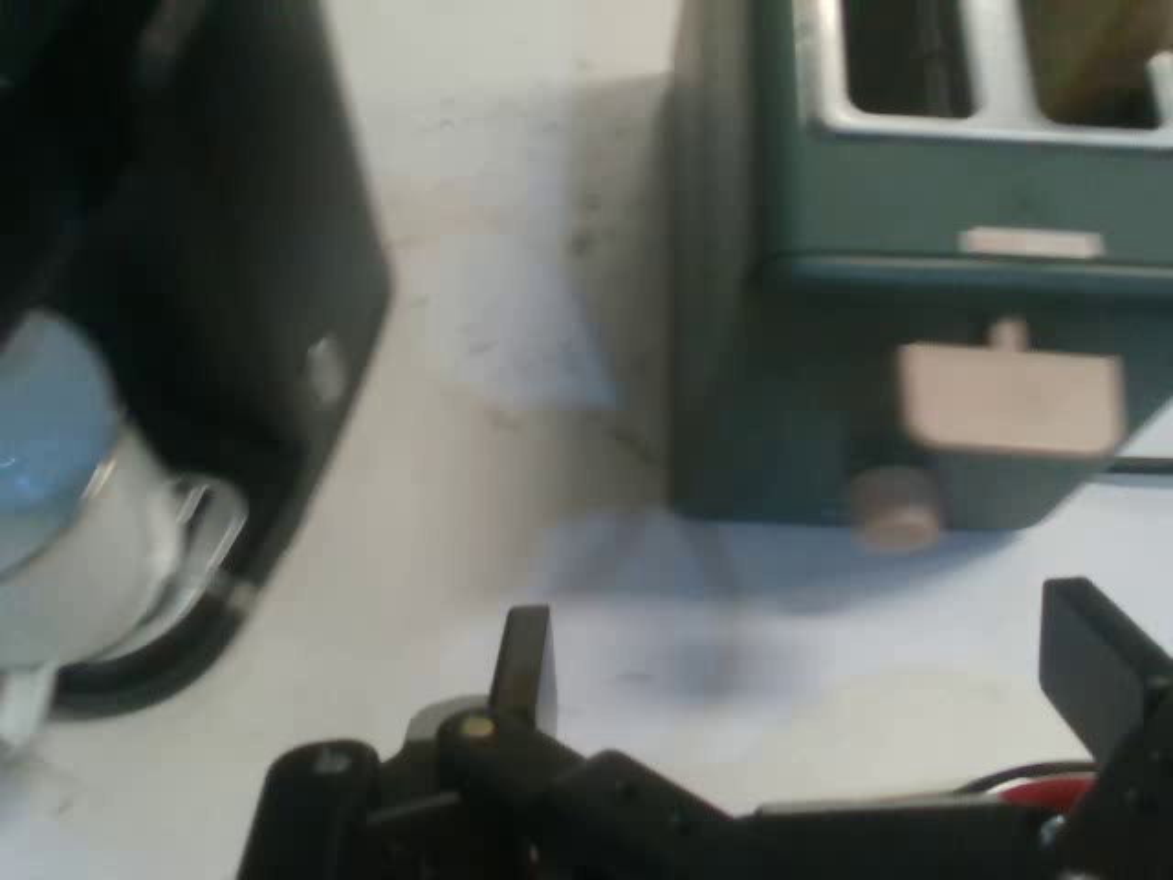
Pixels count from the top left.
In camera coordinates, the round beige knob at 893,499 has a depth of 34.4 cm.
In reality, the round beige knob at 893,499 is 2.6 cm wide.
